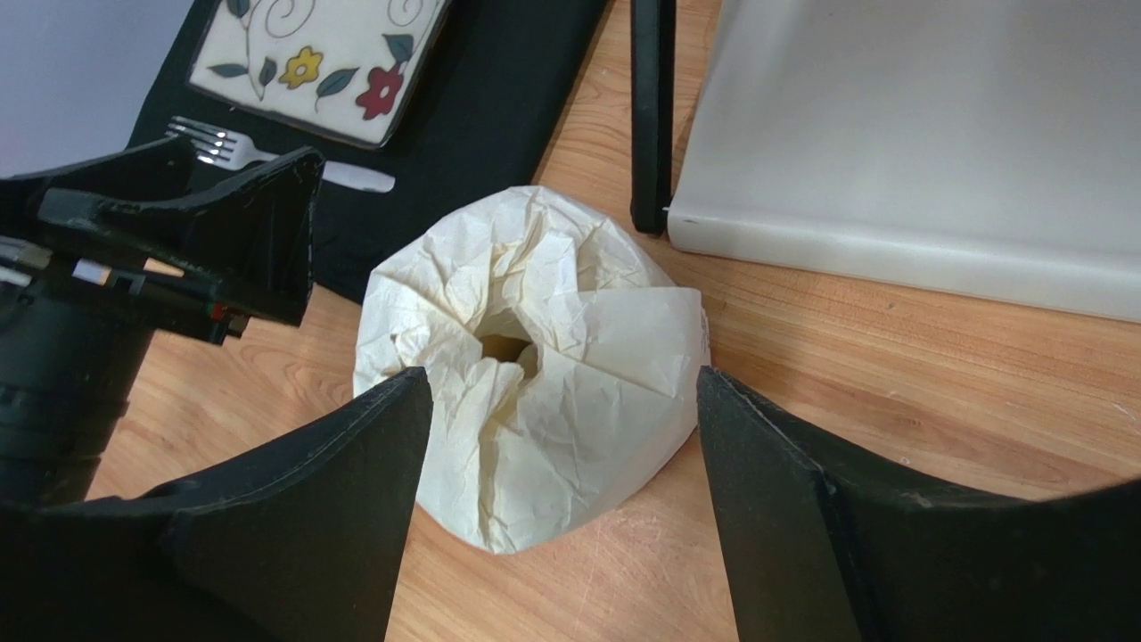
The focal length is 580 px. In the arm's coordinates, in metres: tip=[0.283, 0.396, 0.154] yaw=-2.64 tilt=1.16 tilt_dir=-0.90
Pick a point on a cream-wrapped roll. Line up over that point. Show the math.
Cream-wrapped roll: at (564, 417)
Where the gripper would land: (579, 391)
Gap right in the picture ≈ -0.005 m
Gap up in the picture ≈ -0.007 m
Picture right, in the arm's axes = (cos(yaw), sin(yaw)) = (cos(-2.64), sin(-2.64)) = (-0.877, -0.481)
Picture up, in the arm's axes = (-sin(yaw), cos(yaw)) = (0.481, -0.877)
Move = gap right · picture right + gap up · picture up = -0.005 · (-0.877, -0.481) + (-0.007) · (0.481, -0.877) = (0.001, 0.009) m
Target = tip + move = (0.283, 0.396) + (0.001, 0.009) = (0.284, 0.405) m
Length of the move = √(0.001² + 0.009²) = 0.009 m
Lined up before the move (within 0.02 m)? 0.009 < 0.02, so yes
